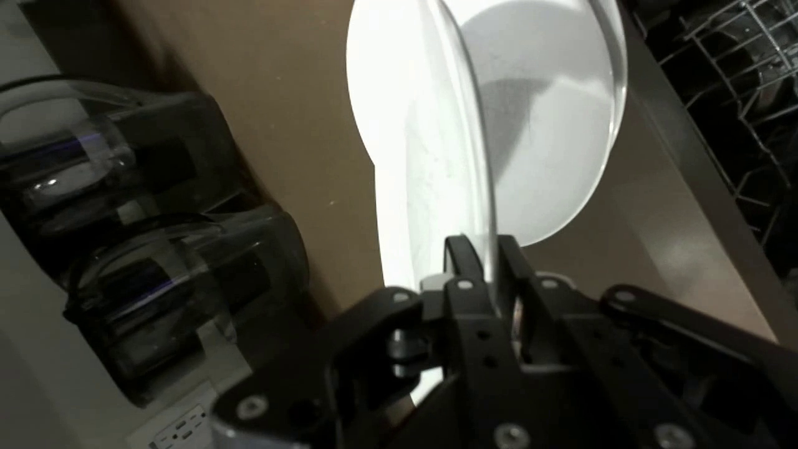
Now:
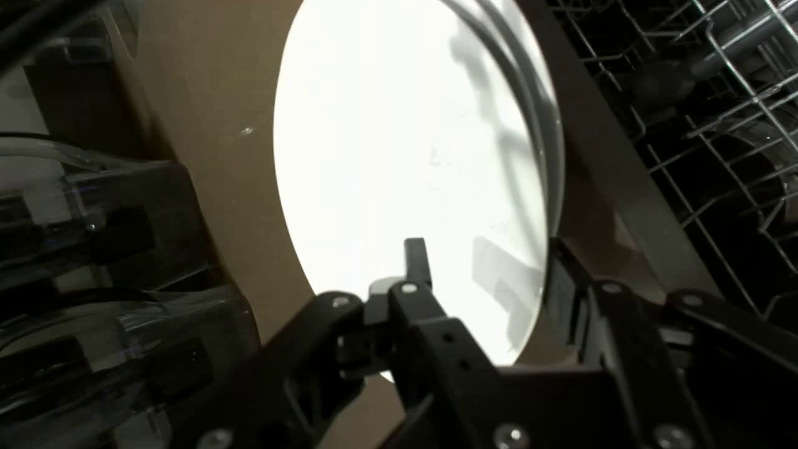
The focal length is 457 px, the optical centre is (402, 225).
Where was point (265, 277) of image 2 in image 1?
[309, 193]
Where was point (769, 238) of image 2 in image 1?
[746, 124]
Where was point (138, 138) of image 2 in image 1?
[149, 71]
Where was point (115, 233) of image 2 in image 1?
[159, 165]
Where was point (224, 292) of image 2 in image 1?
[268, 210]
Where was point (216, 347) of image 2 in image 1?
[268, 258]
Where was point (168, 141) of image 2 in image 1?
[189, 73]
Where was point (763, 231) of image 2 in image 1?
[741, 118]
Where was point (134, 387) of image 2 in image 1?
[208, 296]
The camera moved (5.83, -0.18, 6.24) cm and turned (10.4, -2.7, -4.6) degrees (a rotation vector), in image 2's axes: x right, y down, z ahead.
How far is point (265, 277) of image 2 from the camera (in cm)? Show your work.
In image 1: (309, 193)
Lens distortion: small
Without the rotation = (309, 193) rotated by (-10.4, 2.7, 4.6) degrees = (331, 270)
Shift in x = 331 − 265 = 66 px
Pixels from centre = 331 − 402 = -71 px
Depth = (focal length × move right − pixels from centre × move ahead) ÷ shift = (457 × 5.83 − (-71) × 6.24) ÷ 66 = (2664.31 − (-443.04)) ÷ 66 = 3107.35 ÷ 66 = 47.1 cm
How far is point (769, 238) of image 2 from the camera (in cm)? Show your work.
In image 1: (746, 124)
Lens distortion: small
Without the rotation = (746, 124) rotated by (-10.4, 2.7, 4.6) degrees = (778, 235)
Shift in x = 778 − 769 = 9 px, too small to triangulate
Estimated depth ≈ 40.8 cm
